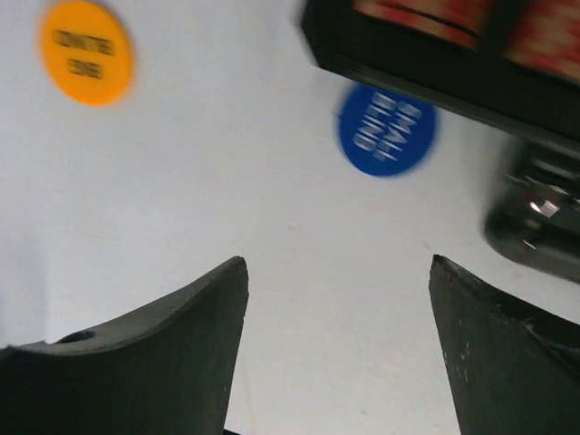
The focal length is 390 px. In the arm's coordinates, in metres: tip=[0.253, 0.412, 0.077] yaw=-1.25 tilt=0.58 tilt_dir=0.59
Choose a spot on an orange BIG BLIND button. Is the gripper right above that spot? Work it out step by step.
Orange BIG BLIND button: at (86, 45)
Going straight down, the gripper lands at: (358, 214)
Error right in the image ≈ -0.137 m
Error up in the image ≈ 0.083 m
Image right, in the arm's axes = (cos(yaw), sin(yaw)) = (cos(-1.25), sin(-1.25)) = (0.315, -0.949)
Image up, in the arm's axes = (-sin(yaw), cos(yaw)) = (0.949, 0.315)
Move = error right × image right + error up × image up = -0.137 × (0.315, -0.949) + 0.083 × (0.949, 0.315) = (0.036, 0.156) m
New position = tip + move = (0.253, 0.412) + (0.036, 0.156) = (0.289, 0.568) m
Distance to move = √(0.036² + 0.156²) = 0.160 m
Lined up (within 0.02 m)? 0.160 ≥ 0.02, so no
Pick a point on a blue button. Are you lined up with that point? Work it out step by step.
Blue button: at (388, 122)
Going straight down, the gripper lands at: (358, 214)
Error right in the image ≈ 0.014 m
Error up in the image ≈ 0.048 m
Image right, in the arm's axes = (cos(yaw), sin(yaw)) = (cos(-1.25), sin(-1.25)) = (0.315, -0.949)
Image up, in the arm's axes = (-sin(yaw), cos(yaw)) = (0.949, 0.315)
Move = error right × image right + error up × image up = 0.014 × (0.315, -0.949) + 0.048 × (0.949, 0.315) = (0.050, 0.002) m
New position = tip + move = (0.253, 0.412) + (0.050, 0.002) = (0.303, 0.414) m
Distance to move = √(0.050² + 0.002²) = 0.050 m
Lined up (within 0.02 m)? 0.050 ≥ 0.02, so no
